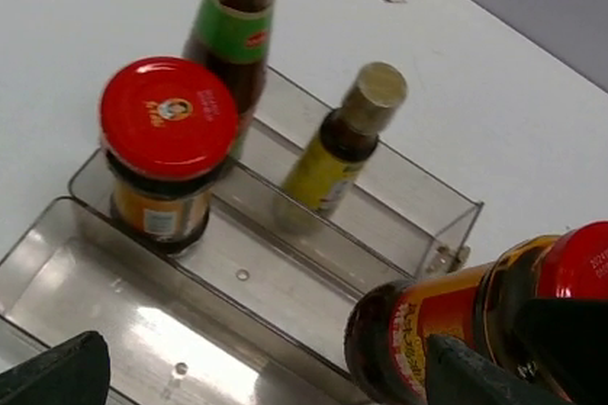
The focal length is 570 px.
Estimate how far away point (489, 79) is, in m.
0.518
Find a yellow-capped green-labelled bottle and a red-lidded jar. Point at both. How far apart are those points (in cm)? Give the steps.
Yellow-capped green-labelled bottle: at (229, 37), depth ≈ 28.8 cm
Red-lidded jar: at (169, 115), depth ≈ 27.4 cm
Offset in the image plane ≈ 5.2 cm
Depth offset = 28.8 - 27.4 = 1.4 cm
Straight-line distance = √(offset in the image plane² + depth offset²) = √(5.2² + 1.4²) = 5.4 cm
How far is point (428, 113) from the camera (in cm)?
48.9
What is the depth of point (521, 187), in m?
0.491
